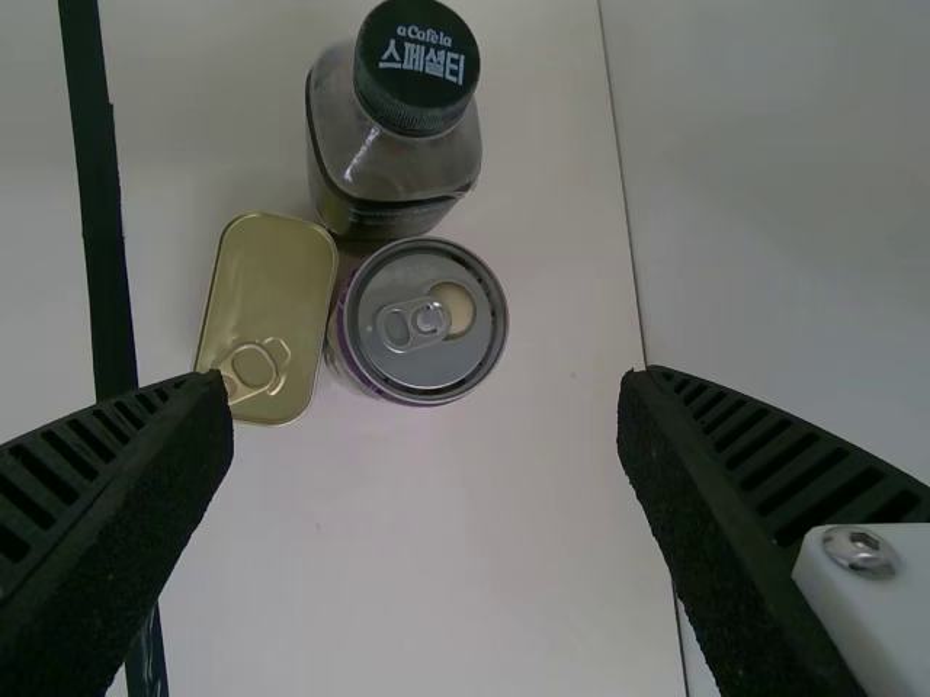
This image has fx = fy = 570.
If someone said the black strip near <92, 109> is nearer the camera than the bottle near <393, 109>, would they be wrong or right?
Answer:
wrong
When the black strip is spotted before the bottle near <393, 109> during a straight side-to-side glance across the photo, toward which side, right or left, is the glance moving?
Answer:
right
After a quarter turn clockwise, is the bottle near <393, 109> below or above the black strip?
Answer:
below
